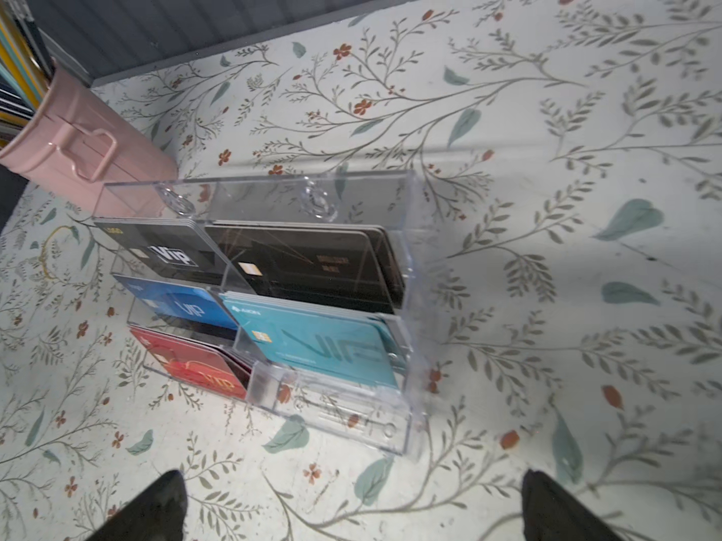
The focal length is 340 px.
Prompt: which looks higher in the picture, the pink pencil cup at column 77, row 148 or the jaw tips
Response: the pink pencil cup at column 77, row 148

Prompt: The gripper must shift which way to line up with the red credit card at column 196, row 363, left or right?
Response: left

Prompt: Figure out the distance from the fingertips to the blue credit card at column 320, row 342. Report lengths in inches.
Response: 3.1 inches

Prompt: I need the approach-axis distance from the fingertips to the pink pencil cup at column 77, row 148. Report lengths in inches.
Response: 9.4 inches

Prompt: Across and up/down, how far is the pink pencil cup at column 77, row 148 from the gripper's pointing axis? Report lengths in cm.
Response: left: 22.2 centimetres, up: 6.3 centimetres

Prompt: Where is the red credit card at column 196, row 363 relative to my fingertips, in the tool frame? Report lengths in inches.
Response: left: 3.9 inches, down: 1.9 inches, forward: 4.6 inches

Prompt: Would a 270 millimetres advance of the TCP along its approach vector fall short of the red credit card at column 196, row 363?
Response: no

